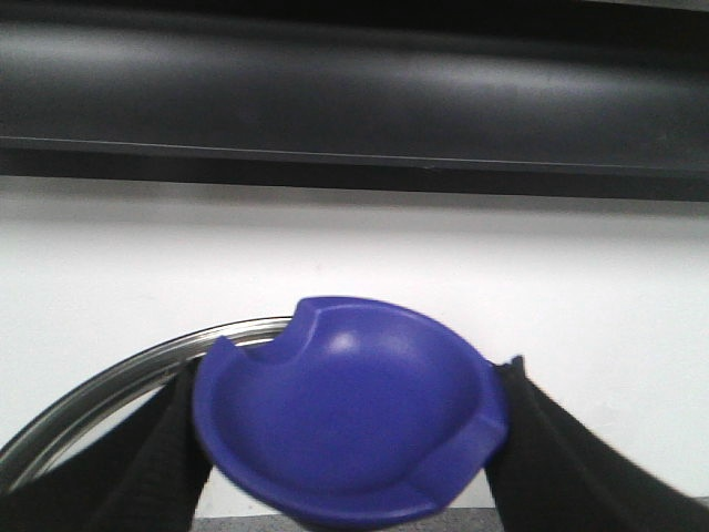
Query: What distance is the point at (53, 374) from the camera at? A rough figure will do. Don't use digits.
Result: Forty-two centimetres.
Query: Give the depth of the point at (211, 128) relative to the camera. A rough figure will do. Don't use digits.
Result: Thirty-two centimetres.
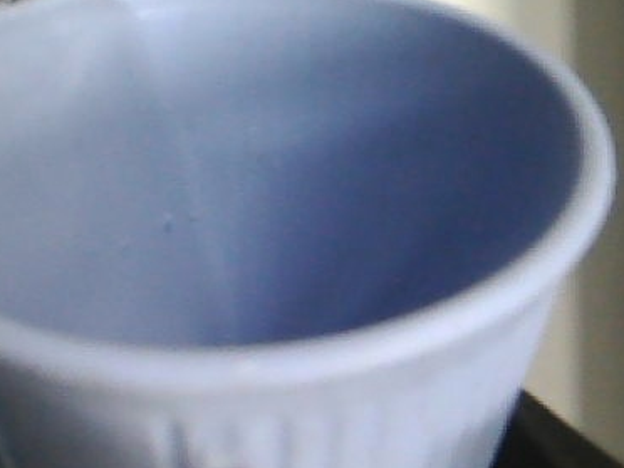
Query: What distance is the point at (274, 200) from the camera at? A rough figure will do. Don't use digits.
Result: Twelve centimetres.
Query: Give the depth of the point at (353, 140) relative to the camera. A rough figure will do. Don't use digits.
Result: Eleven centimetres.
